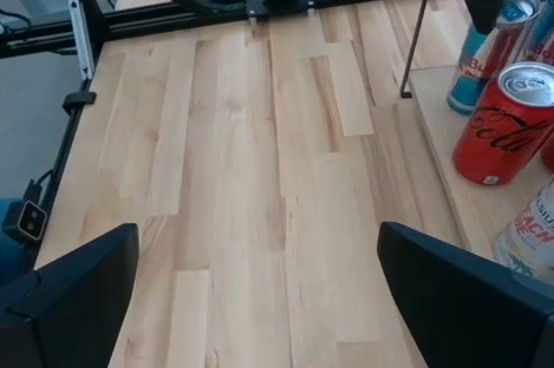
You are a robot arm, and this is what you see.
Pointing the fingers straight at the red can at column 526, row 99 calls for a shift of 9.4 in right and 0.0 in up.
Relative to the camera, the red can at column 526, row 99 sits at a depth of 12.4 in.
